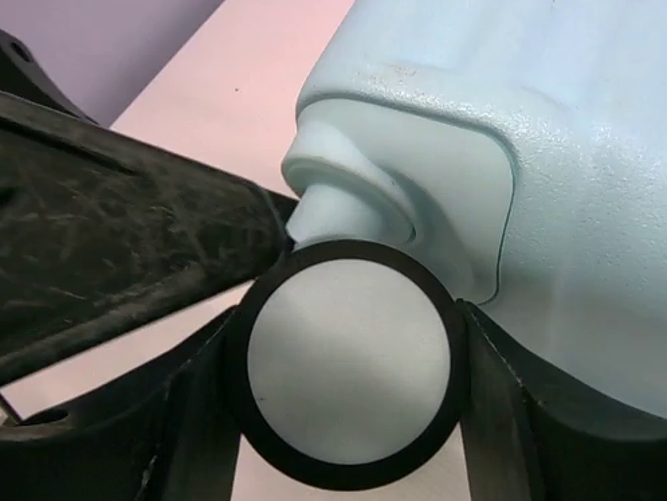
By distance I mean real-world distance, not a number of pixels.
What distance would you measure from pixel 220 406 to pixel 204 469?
0.049ft

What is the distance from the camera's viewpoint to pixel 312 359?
0.119 metres

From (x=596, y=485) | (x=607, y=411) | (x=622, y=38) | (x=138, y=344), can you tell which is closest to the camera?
(x=596, y=485)

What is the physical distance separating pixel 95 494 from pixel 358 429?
0.207 feet

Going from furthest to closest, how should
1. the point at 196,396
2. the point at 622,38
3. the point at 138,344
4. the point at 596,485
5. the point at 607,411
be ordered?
1. the point at 138,344
2. the point at 622,38
3. the point at 196,396
4. the point at 607,411
5. the point at 596,485

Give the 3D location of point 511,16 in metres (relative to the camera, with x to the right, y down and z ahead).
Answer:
(0.047, -0.062, 0.137)

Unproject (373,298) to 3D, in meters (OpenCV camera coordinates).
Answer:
(0.009, 0.011, 0.121)

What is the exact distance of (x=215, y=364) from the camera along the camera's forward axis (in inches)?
4.41

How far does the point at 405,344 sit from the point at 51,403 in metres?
0.399

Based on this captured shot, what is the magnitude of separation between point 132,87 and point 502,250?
0.572 metres

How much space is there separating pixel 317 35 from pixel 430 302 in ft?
1.527

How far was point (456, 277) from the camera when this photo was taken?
151mm

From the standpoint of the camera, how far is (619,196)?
118 mm

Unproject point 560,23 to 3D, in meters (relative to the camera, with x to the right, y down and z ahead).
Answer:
(0.059, -0.060, 0.134)

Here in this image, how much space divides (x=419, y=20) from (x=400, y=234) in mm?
58

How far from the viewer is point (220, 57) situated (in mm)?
561

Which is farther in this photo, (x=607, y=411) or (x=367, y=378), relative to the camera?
(x=367, y=378)

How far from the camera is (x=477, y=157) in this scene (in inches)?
4.99

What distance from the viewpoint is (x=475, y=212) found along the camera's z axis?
13.2 centimetres

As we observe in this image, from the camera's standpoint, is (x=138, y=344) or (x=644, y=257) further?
(x=138, y=344)

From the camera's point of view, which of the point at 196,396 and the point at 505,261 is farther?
the point at 505,261

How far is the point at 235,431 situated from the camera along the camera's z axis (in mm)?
122

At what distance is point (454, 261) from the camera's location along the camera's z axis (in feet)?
0.482
